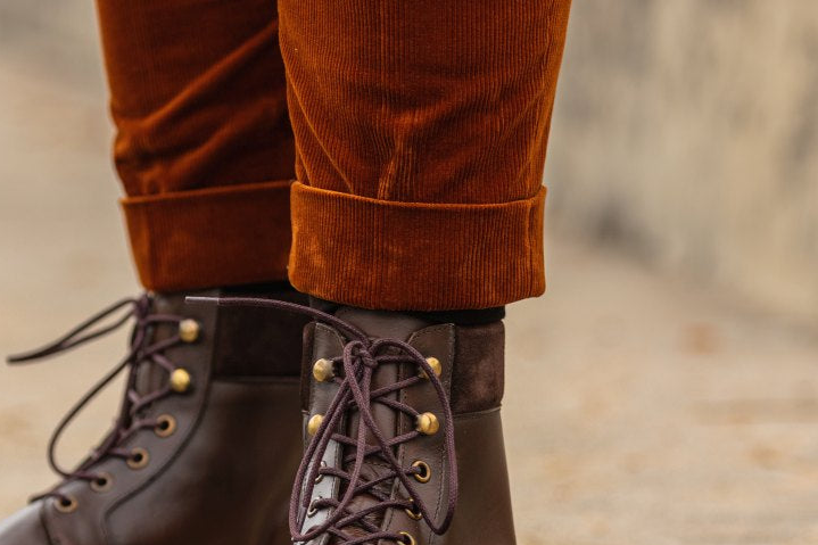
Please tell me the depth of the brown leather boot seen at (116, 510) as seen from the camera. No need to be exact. Roughly 1.87 m from the viewpoint.
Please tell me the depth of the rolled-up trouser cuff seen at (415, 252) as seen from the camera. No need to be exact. Roughly 1.65 m from the viewpoint.
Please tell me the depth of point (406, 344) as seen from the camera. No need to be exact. Roughly 1.67 m from the viewpoint.
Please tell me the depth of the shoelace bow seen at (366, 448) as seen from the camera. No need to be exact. Roughly 1.67 m from the viewpoint.
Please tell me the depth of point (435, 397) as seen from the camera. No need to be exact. Roughly 1.68 m from the viewpoint.
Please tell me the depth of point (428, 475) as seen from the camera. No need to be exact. Roughly 1.68 m from the viewpoint.
